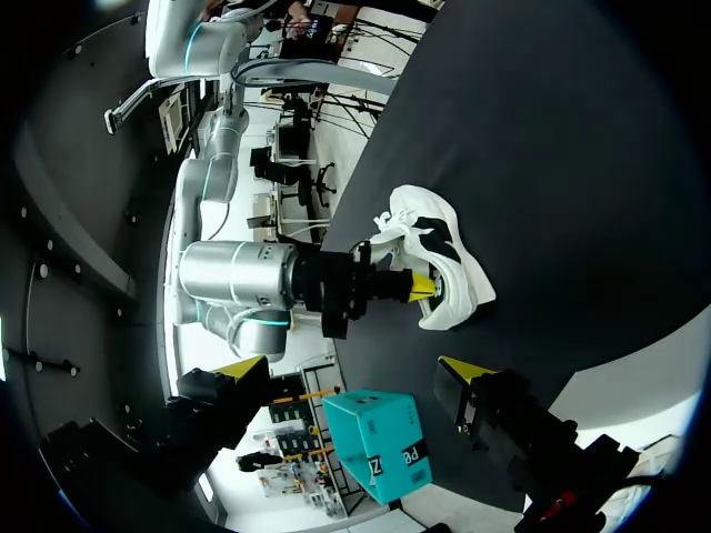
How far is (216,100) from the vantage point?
15.365 feet

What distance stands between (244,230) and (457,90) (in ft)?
12.792

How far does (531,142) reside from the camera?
20.7 centimetres

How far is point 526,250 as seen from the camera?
0.251 m

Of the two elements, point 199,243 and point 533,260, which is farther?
point 199,243

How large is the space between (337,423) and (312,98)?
174.6cm

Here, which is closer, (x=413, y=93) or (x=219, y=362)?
(x=413, y=93)

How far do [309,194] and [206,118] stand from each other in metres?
3.748

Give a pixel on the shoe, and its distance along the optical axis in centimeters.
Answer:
(446, 260), 31.1 centimeters

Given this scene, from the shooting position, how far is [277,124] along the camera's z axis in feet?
13.009

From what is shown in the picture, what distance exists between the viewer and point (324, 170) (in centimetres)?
324.3

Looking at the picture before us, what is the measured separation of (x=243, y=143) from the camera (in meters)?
4.247

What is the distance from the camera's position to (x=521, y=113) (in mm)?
204

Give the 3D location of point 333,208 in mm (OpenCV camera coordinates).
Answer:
(-272, -901, 3208)

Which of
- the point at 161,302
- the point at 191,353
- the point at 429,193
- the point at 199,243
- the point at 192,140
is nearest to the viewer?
the point at 199,243

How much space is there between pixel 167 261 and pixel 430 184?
3.508m

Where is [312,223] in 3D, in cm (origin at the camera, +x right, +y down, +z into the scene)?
(-67.0, -80.4, 379.1)

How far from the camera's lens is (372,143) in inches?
23.31
